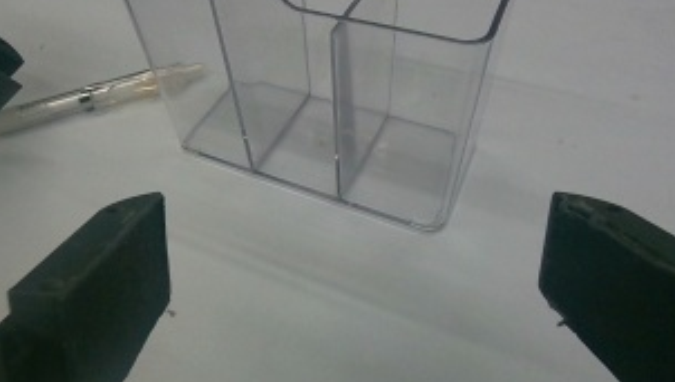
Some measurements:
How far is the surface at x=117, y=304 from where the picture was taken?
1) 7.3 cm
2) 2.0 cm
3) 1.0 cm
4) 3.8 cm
1
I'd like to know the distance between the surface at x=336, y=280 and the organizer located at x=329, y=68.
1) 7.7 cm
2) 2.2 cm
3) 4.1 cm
1
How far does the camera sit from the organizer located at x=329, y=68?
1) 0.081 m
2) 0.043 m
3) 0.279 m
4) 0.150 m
4
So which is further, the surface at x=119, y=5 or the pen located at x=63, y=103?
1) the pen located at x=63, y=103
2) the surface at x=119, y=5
2
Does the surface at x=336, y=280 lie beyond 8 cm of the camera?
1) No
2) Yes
2
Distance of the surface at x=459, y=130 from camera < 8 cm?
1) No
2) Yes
1
